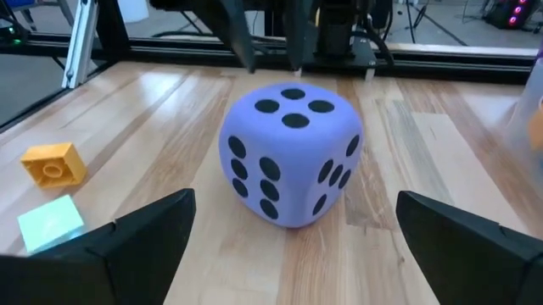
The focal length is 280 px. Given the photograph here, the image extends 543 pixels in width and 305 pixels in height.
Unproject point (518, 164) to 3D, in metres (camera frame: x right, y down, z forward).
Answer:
(0.235, 0.010, 0.259)

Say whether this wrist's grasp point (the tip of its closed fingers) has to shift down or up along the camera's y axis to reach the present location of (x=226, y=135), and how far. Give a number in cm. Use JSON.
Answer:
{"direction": "up", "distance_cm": 3.0}

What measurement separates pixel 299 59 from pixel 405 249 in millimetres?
155

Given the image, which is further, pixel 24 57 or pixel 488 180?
pixel 24 57

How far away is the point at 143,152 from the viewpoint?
10.76 inches

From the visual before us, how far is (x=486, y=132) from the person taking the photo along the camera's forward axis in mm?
302

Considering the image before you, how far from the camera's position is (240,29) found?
0.198m

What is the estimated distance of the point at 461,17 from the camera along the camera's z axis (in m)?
3.814

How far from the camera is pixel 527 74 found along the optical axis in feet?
1.291

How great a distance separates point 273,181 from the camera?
0.167 m

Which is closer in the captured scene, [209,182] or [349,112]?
[349,112]

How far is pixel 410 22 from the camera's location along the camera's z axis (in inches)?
139.67

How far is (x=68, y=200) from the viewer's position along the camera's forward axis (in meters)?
0.202

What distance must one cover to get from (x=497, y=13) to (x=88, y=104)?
4.772 m

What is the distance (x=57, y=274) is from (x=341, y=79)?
416 mm

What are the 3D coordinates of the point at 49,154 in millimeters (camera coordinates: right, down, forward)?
(-178, 1, 220)

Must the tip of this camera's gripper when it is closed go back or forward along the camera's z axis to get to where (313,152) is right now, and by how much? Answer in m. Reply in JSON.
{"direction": "forward", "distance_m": 0.045}

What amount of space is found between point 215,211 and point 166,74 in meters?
0.293

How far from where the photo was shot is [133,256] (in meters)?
0.068

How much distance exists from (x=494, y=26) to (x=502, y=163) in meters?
4.481

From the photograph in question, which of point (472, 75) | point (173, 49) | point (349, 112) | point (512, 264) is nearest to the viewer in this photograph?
point (512, 264)

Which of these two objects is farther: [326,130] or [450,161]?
[450,161]

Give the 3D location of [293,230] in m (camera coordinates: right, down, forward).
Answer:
(0.017, 0.056, 0.202)

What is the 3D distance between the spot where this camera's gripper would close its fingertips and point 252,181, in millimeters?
76

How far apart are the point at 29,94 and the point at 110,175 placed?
23.8 centimetres

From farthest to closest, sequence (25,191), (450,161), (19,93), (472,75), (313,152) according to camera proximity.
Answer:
(472,75)
(19,93)
(450,161)
(25,191)
(313,152)

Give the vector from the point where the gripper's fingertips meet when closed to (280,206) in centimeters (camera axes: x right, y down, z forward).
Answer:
(-0.5, 1.5, 6.9)
